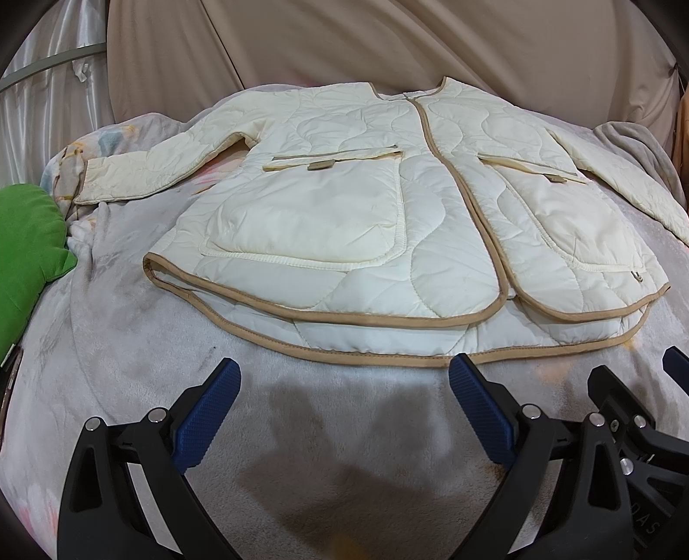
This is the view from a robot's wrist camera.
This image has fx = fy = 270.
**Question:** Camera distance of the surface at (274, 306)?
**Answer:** approximately 14.9 cm

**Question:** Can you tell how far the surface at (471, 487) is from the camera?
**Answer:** approximately 8.0 cm

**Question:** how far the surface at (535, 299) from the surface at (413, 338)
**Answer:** approximately 8.0 cm

